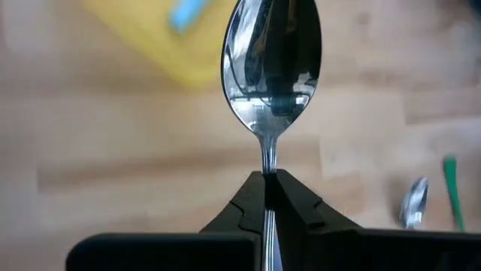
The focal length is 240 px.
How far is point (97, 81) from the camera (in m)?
0.182
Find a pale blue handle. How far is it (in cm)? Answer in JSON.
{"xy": [186, 12], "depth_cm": 20.4}
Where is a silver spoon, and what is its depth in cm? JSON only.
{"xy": [271, 53], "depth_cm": 9.4}
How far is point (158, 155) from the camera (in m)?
0.193
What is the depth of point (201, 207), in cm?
20.1
